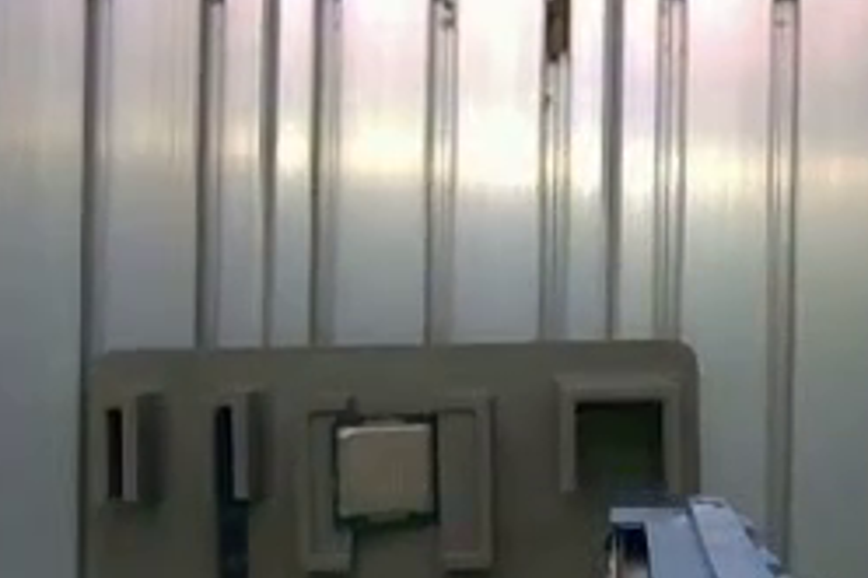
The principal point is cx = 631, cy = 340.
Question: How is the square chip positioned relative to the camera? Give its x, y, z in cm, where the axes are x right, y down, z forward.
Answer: (-8.4, 4.6, 46.8)

